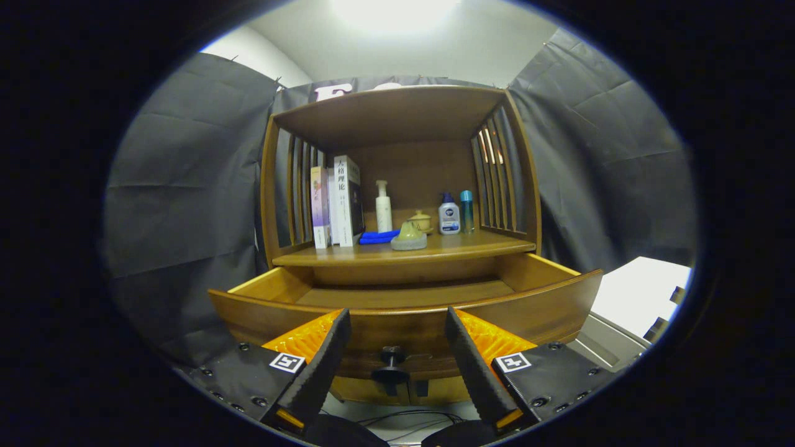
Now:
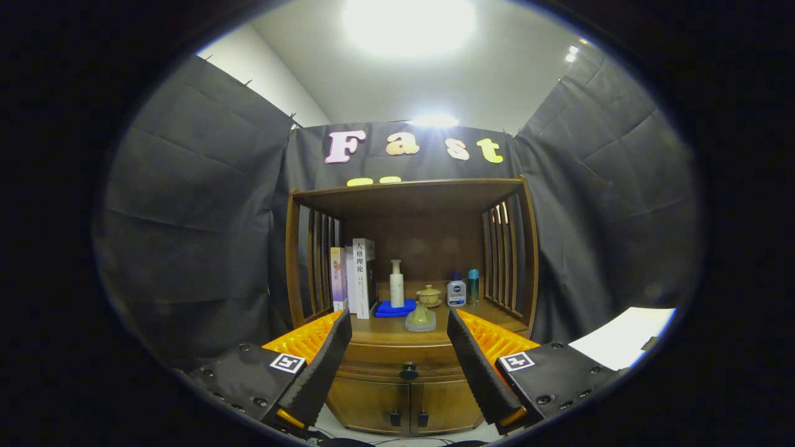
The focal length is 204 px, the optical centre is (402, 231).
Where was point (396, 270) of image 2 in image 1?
[382, 193]
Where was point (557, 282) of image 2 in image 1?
[556, 224]
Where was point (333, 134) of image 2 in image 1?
[318, 89]
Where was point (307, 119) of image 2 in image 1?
[292, 81]
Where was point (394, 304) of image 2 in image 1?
[380, 230]
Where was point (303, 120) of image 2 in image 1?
[289, 82]
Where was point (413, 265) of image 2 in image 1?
[401, 195]
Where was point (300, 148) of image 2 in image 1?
[286, 104]
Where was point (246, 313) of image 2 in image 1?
[233, 269]
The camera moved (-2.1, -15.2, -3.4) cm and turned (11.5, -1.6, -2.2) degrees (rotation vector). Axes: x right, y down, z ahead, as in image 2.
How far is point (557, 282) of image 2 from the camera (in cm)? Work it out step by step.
Match in image 1: (556, 224)
Lens distortion: too large to triangulate
Depth by eye ≈ 81.0 cm
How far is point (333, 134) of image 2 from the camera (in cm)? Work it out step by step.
Match in image 1: (318, 89)
Lens distortion: too large to triangulate
Depth by eye ≈ 131.9 cm
